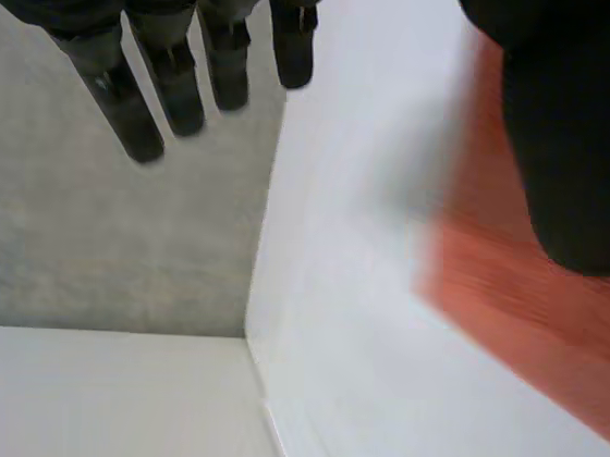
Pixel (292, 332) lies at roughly 40.8 centimetres from the camera.
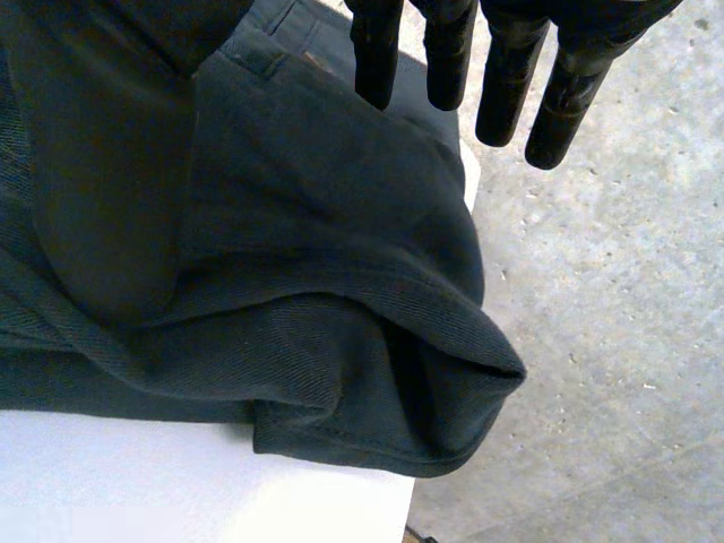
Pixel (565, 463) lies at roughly 74.5 centimetres from the camera.
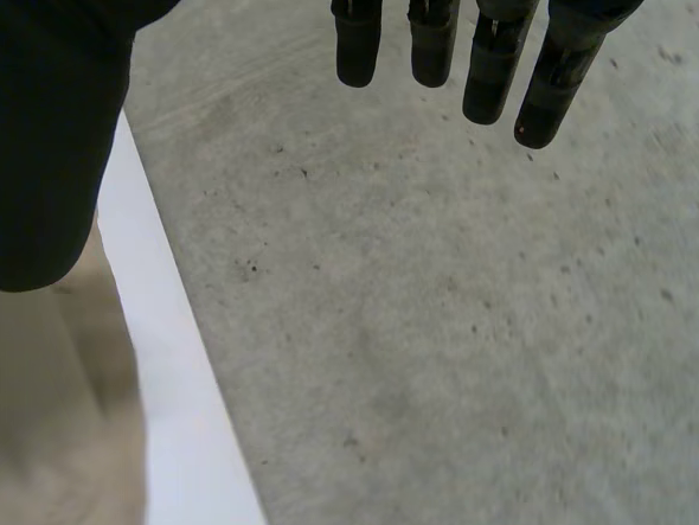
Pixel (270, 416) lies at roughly 47.3 centimetres from the camera.
